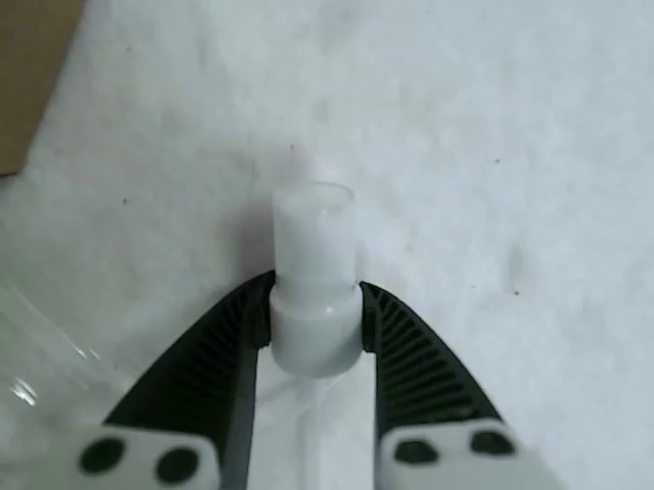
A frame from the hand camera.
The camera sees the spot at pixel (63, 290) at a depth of 14.8 centimeters.
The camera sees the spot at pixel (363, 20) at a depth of 14.5 centimeters.
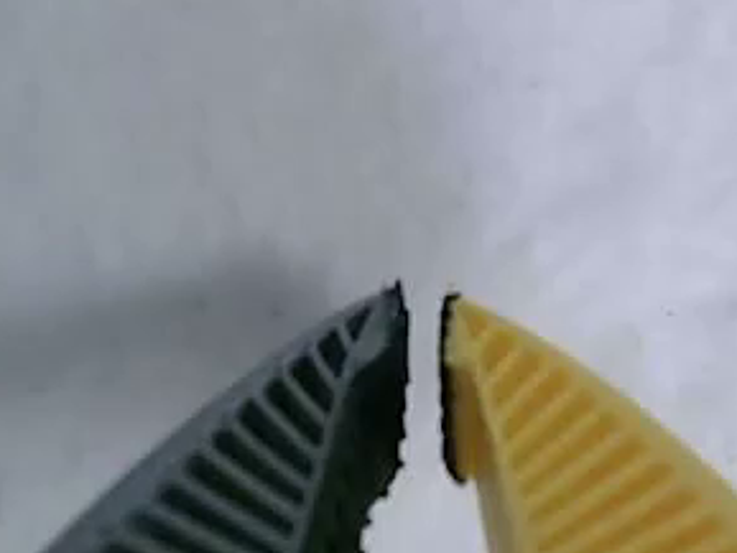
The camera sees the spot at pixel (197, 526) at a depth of 9.8 centimeters.
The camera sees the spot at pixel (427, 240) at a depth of 14.2 centimeters.
